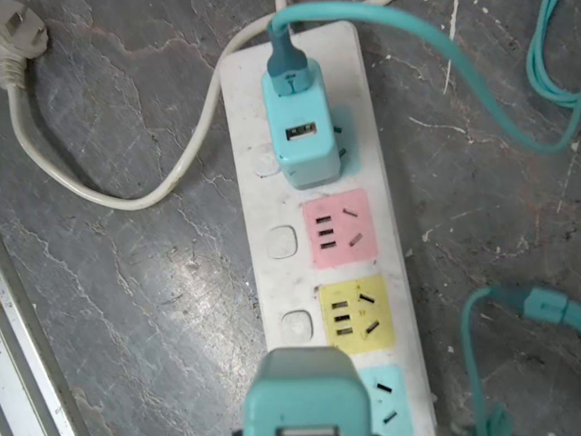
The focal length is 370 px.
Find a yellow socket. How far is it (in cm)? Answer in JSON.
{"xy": [356, 314], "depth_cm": 18.8}
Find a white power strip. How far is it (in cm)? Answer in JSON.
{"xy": [258, 204], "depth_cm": 19.8}
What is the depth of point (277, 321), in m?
0.193
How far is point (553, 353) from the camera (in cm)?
20.3
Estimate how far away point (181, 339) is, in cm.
23.1
